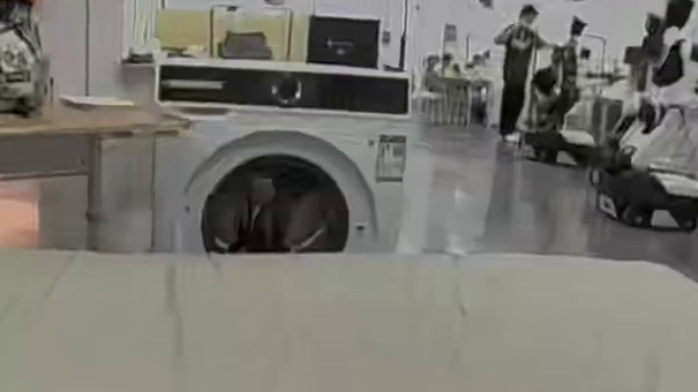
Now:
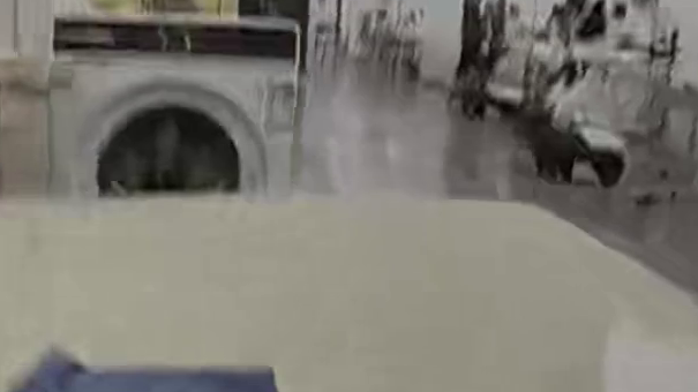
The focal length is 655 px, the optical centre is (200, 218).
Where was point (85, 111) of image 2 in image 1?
[191, 160]
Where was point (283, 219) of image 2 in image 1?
[427, 282]
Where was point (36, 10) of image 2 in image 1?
[107, 53]
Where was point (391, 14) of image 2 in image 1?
[457, 57]
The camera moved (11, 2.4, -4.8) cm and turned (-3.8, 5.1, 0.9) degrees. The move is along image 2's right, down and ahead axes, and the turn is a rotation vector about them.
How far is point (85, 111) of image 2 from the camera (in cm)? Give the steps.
Same point in image 1: (191, 160)
Lens distortion: small
Corrected for the turn = (191, 160) rotated by (3.8, -5.1, -0.9) degrees = (131, 116)
Disparity in x = 131 - 85 = 46 px
Pixels from centre = 131 - 200 = -69 px
Depth = (focal length * move right - pixels from centre * move ahead) / disparity = (655 * 11 - (-69) * (-4.8)) / 46 = (7205 - 331.2) / 46 = 6873.8 / 46 = 149.4 cm
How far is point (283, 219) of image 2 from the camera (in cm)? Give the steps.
Same point in image 1: (427, 282)
Lens distortion: too large to triangulate
Depth by eye: about 93.8 cm
